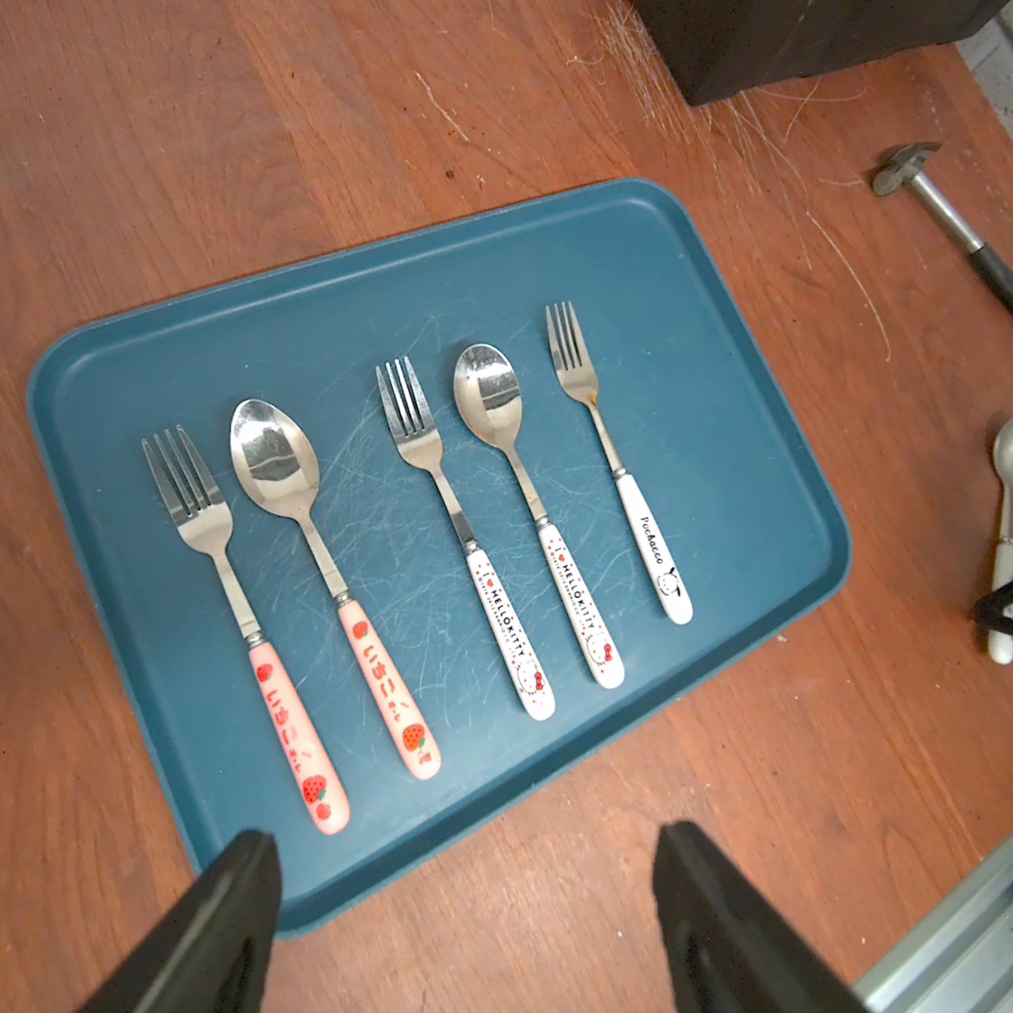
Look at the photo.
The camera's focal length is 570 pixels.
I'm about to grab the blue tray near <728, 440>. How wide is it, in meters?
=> approximately 0.275 meters
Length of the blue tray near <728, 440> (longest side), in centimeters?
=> approximately 38.8 centimeters
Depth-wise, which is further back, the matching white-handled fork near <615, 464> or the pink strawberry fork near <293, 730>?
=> the matching white-handled fork
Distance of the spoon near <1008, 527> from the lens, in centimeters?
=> approximately 39.0 centimeters
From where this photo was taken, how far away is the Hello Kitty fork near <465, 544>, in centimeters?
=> approximately 28.6 centimeters
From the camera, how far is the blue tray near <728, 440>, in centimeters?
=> approximately 34.7 centimeters
